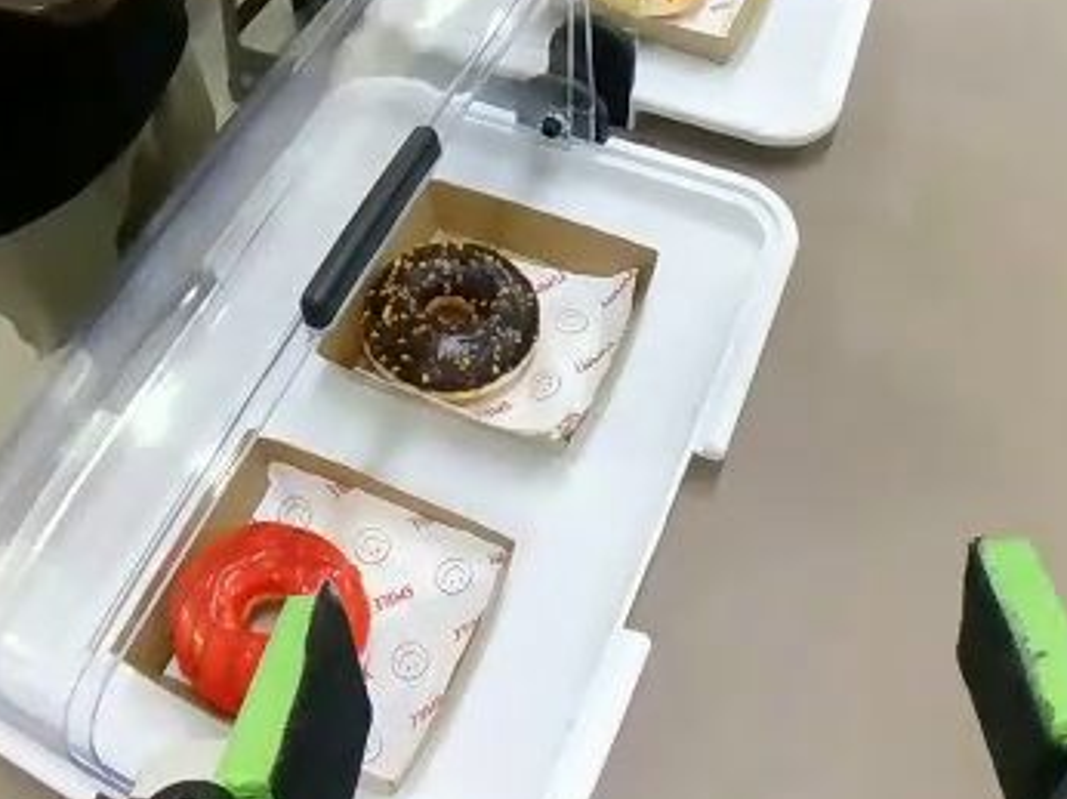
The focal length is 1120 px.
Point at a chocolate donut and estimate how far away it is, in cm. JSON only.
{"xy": [448, 313], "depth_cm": 57.8}
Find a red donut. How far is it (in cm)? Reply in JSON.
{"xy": [257, 566], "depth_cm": 48.3}
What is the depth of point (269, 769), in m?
0.101
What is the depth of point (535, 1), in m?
0.496
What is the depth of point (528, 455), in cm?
55.7
